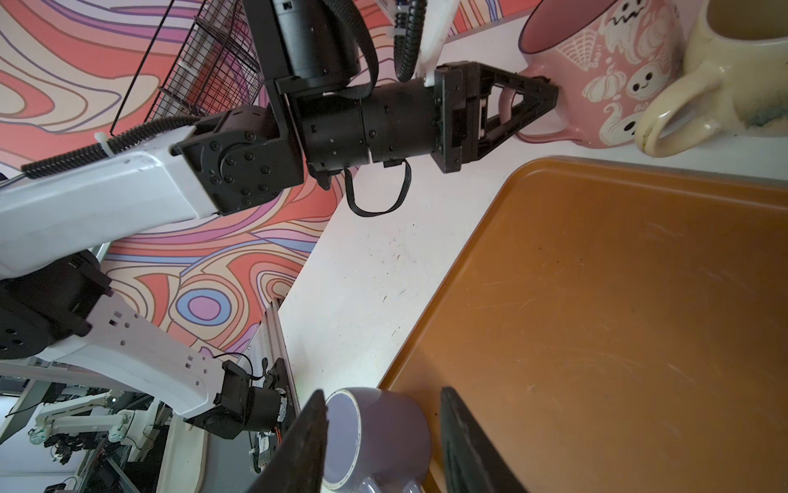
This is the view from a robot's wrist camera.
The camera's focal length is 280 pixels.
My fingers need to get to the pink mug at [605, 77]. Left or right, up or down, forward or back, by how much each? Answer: 170mm to the right, 100mm up, 168mm forward
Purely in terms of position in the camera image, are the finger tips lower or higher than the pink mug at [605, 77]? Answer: lower
